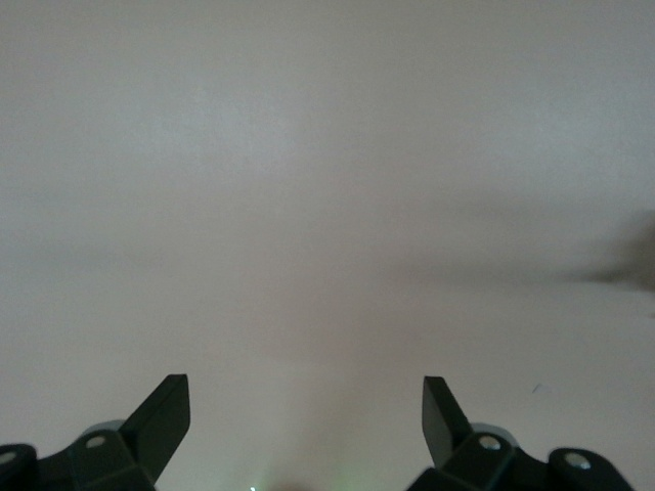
[request] Estimate the camera's range to pixel [439, 339]. Use metres.
[reply] Pixel [439, 339] is at a depth of 0.621 m.
[request] Can you estimate how far pixel [179, 233] is from pixel [461, 224]? Use metres.
[reply] Pixel [179, 233] lies at a distance from pixel [461, 224] of about 0.427 m.
[request] Give the depth of pixel [135, 140] relative to the camera. Use metres.
[reply] Relative to the camera, pixel [135, 140] sits at a depth of 0.589 m.
[request] depth from camera for pixel [352, 217]
Use metres.
[reply] Seen from the camera, pixel [352, 217] lies at a depth of 0.590 m.
